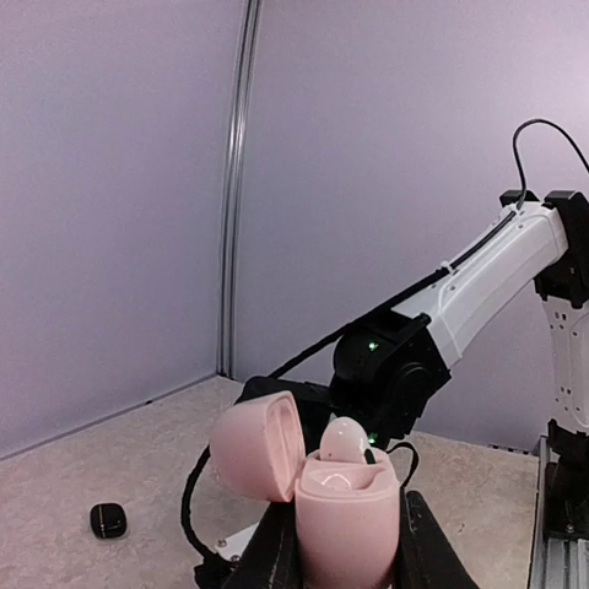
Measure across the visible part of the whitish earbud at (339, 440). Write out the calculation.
True size: about 1.1 cm
Edges: (322, 440), (367, 440)
Size in pixels = 367 - 322 = 45 px
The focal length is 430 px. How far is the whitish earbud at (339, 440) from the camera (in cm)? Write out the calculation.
Depth = focal length * true size / size in pixels = 430 * 1.1 / 45 = 10.5 cm
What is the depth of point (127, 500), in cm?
48.1
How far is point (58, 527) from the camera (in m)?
0.394
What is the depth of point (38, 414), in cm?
58.1
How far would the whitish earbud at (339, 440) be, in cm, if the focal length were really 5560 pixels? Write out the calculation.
Depth = focal length * true size / size in pixels = 5560 * 1.1 / 45 = 135.9 cm
